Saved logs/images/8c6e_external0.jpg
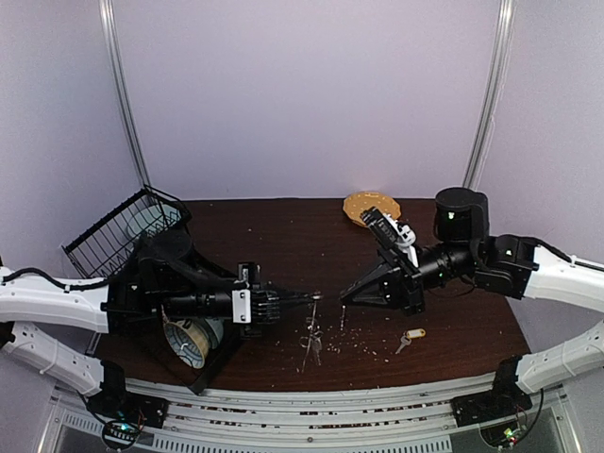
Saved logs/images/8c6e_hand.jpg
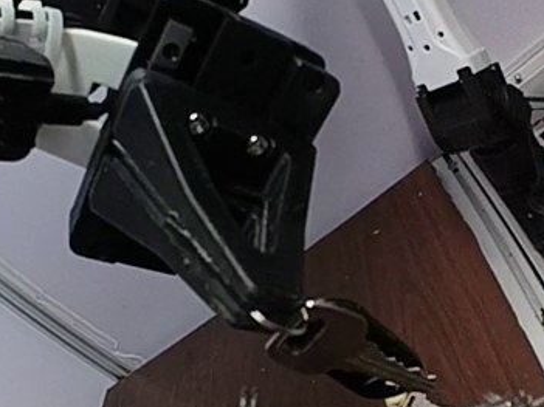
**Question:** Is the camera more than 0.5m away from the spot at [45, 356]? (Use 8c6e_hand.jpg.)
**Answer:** Yes

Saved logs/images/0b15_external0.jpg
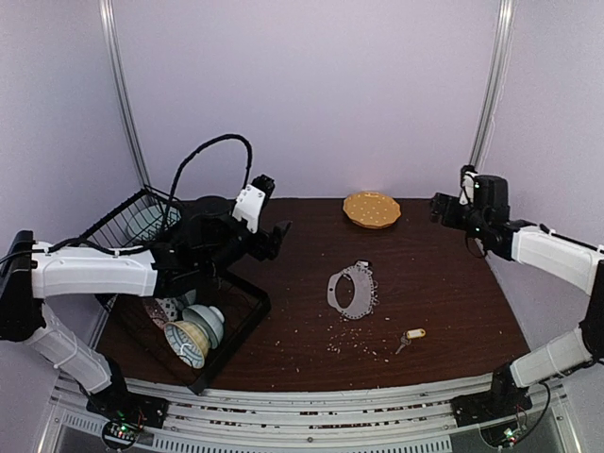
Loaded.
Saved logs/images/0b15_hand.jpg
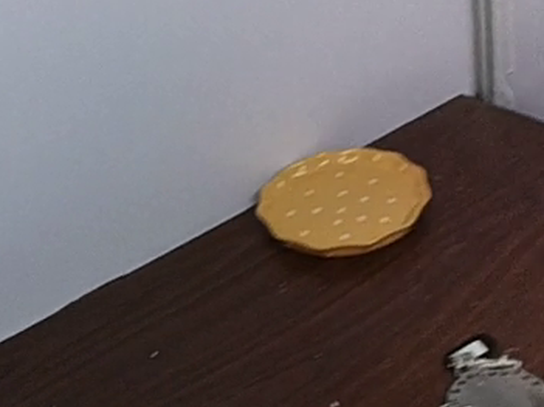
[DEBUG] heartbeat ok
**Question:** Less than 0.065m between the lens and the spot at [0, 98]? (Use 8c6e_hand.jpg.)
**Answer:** No

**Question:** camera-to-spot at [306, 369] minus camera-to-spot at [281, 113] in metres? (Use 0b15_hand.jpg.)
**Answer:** -0.199m

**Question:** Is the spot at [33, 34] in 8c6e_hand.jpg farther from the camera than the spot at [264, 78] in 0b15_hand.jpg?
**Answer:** No

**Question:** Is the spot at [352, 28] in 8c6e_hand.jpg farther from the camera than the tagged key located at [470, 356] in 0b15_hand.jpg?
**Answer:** Yes

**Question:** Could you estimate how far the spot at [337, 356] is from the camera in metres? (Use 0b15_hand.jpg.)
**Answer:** 0.430m

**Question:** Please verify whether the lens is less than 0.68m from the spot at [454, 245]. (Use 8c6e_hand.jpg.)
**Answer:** Yes

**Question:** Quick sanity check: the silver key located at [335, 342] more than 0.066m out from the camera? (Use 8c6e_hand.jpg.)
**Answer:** Yes

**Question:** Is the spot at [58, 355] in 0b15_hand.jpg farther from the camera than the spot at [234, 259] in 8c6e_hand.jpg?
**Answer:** Yes

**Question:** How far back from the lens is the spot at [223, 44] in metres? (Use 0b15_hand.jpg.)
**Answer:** 0.548m

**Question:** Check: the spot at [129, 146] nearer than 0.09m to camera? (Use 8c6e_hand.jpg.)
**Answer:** No

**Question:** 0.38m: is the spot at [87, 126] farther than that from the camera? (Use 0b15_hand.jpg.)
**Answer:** Yes

